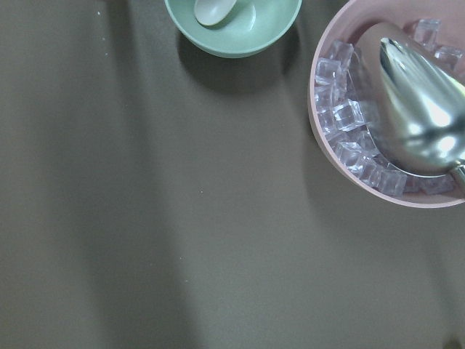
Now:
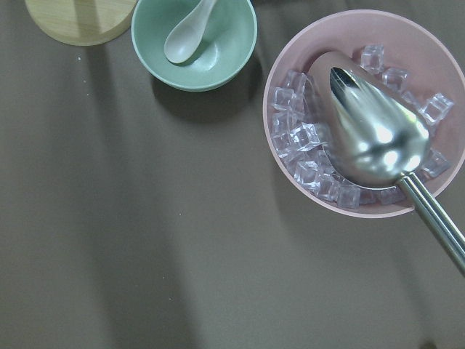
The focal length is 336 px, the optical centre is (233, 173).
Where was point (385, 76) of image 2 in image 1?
[437, 55]
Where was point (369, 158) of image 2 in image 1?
[421, 143]
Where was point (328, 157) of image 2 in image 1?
[373, 139]
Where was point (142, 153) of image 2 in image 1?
[164, 122]
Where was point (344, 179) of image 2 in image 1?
[389, 164]
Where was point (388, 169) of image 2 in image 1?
[442, 155]
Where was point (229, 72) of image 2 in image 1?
[267, 38]
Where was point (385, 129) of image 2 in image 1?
[442, 111]
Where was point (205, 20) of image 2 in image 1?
out of view
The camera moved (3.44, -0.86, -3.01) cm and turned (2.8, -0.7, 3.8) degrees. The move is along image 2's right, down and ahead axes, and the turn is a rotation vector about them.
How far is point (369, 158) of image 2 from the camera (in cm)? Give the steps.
In image 1: (421, 143)
Lens distortion: small
With the camera's turn undone = (421, 143) rotated by (-2.8, 0.7, -3.8) degrees = (424, 147)
Parallax in x = 424 - 369 = 55 px
Pixels from centre = 424 - 233 = 191 px
Depth = (focal length * move right - pixels from centre * move ahead) / parallax = (336 * 3.44 - 191 * (-3.01)) / 55 = (1155.84 - (-574.91)) / 55 = 1730.75 / 55 = 31.5 cm
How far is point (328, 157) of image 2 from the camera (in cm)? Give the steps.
In image 1: (373, 139)
Lens distortion: small
With the camera's turn undone = (373, 139) rotated by (-2.8, 0.7, -3.8) degrees = (375, 146)
Parallax in x = 375 - 328 = 47 px
Pixels from centre = 375 - 233 = 142 px
Depth = (focal length * move right - pixels from centre * move ahead) / parallax = (336 * 3.44 - 142 * (-3.01)) / 47 = (1155.84 - (-427.42)) / 47 = 1583.26 / 47 = 33.7 cm
